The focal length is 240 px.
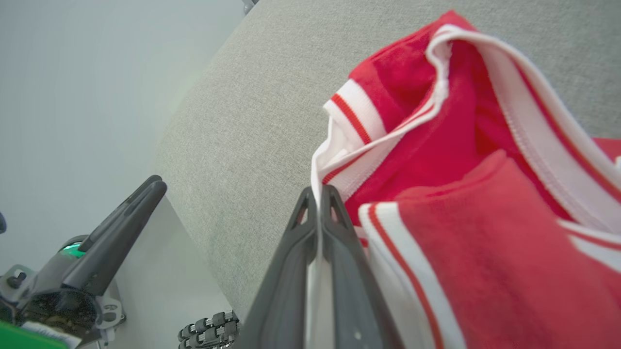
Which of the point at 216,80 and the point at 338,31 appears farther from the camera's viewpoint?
the point at 216,80

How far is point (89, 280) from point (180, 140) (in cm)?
26.6

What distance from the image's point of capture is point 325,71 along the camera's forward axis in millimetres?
264

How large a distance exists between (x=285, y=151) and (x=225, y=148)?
99 millimetres

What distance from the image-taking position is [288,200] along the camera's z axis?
8.62 inches

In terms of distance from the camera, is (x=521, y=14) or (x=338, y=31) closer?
(x=521, y=14)

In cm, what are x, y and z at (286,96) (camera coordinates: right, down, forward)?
(-2.6, -8.9, 27.8)

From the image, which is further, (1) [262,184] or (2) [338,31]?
(2) [338,31]

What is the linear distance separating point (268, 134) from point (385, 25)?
0.171 meters

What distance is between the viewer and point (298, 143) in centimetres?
24.0

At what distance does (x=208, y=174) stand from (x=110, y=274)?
16.3 centimetres

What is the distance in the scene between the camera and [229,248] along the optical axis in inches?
9.60

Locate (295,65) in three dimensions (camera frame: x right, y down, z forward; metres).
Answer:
(-0.017, -0.134, 0.296)

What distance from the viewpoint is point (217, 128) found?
32.8 cm

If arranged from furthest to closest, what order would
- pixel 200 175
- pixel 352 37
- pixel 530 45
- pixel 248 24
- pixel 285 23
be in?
pixel 248 24
pixel 285 23
pixel 200 175
pixel 352 37
pixel 530 45

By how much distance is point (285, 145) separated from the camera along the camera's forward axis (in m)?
0.248

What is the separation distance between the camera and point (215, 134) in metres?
0.325

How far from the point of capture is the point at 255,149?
26.9 centimetres

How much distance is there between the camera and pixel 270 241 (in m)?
0.215

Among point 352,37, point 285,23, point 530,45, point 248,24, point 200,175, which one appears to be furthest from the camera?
point 248,24

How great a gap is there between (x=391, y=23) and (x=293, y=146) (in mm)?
165

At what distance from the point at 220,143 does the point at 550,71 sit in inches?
12.63

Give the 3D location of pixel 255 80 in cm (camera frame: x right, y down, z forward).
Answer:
(-7.2, -12.7, 32.7)
